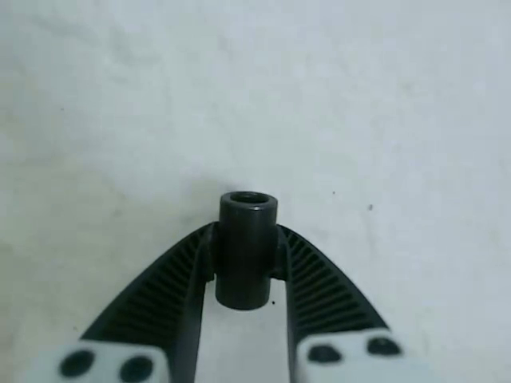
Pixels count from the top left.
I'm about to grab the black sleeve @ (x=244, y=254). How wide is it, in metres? 0.022 m.
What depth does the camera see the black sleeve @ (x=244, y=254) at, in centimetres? 11.8 cm.
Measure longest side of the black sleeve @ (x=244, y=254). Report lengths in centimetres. 4.1 cm.
